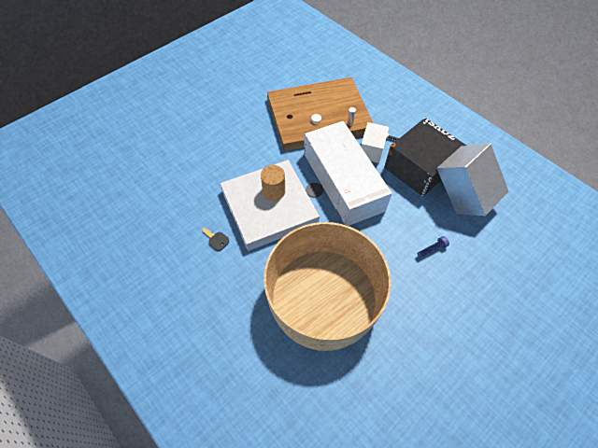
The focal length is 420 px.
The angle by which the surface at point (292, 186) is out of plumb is 90°.
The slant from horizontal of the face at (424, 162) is 1°.
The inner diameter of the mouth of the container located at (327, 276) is 13.4 cm.
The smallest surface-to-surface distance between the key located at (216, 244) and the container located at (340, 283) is 7.9 cm.
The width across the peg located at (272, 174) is 3.2 cm.
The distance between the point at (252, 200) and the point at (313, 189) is 9.0 cm.
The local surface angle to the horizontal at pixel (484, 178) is 45°.
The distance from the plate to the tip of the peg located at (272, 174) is 3.7 cm.
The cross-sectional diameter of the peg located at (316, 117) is 1.5 cm.
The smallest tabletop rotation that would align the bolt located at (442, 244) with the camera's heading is 61°.
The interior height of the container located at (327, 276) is 6.3 cm.
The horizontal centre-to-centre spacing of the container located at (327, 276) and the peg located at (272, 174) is 16.0 cm.
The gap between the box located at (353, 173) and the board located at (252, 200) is 3.1 cm.
